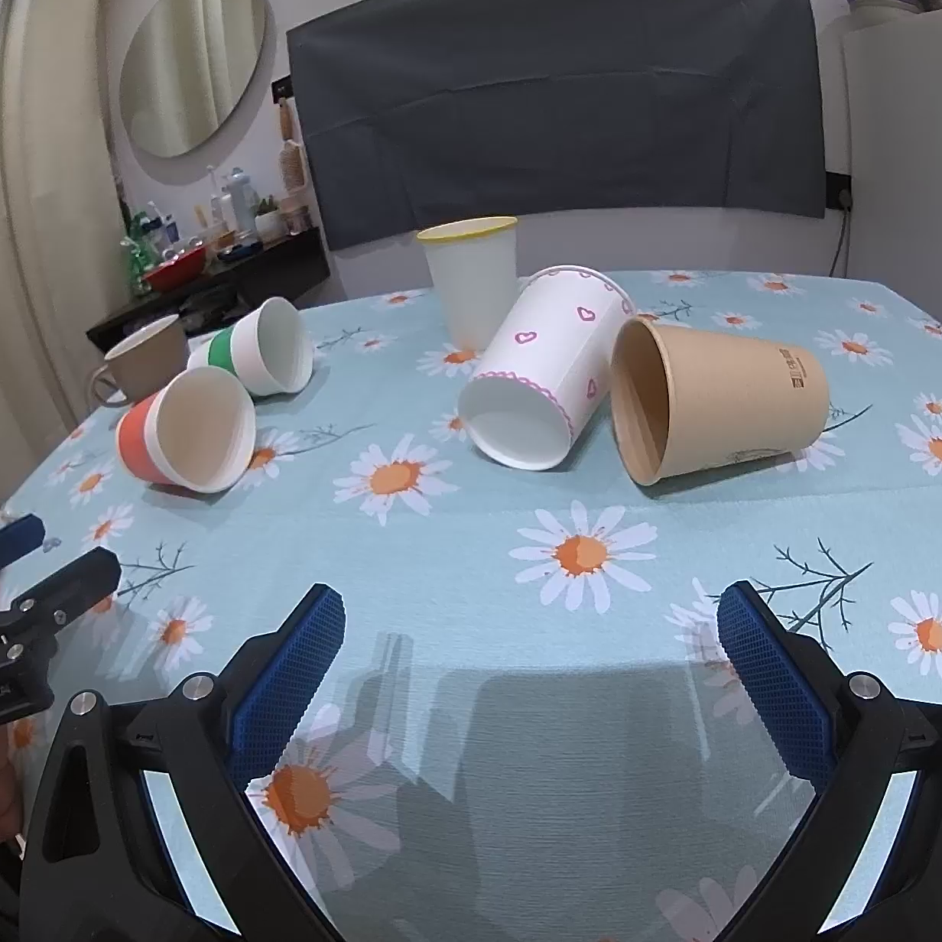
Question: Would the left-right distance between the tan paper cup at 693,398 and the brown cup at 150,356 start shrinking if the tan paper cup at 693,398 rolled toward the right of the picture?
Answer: no

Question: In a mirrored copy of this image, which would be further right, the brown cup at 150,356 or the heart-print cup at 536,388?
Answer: the brown cup

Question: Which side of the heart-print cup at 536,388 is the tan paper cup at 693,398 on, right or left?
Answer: right

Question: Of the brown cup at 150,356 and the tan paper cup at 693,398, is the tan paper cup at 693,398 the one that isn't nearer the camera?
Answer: no

